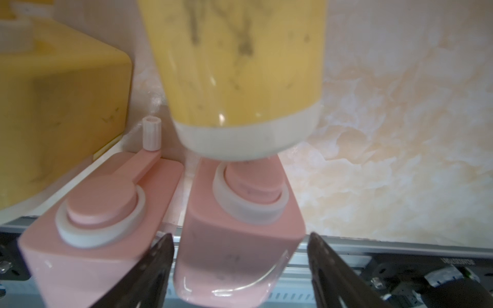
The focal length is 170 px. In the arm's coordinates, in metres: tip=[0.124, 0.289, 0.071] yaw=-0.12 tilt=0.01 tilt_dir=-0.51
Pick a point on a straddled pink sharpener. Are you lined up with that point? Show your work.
Straddled pink sharpener: pixel (234, 213)
Spot straight below the gripper: (242, 245)
Error right in the image ≈ -0.003 m
Error up in the image ≈ 0.035 m
Image right, in the arm's axes = (cos(yaw), sin(yaw)) = (cos(-0.12), sin(-0.12)) = (0.993, -0.120)
Image up, in the arm's axes = (-sin(yaw), cos(yaw)) = (0.120, 0.993)
Move = error right × image right + error up × image up = -0.003 × (0.993, -0.120) + 0.035 × (0.120, 0.993) = (0.001, 0.035) m
Goal = tip + move = (0.124, 0.289) + (0.001, 0.035) = (0.125, 0.324) m
Distance to move = √(0.001² + 0.035²) = 0.035 m
Lined up (within 0.02 m)? 0.035 ≥ 0.02, so no
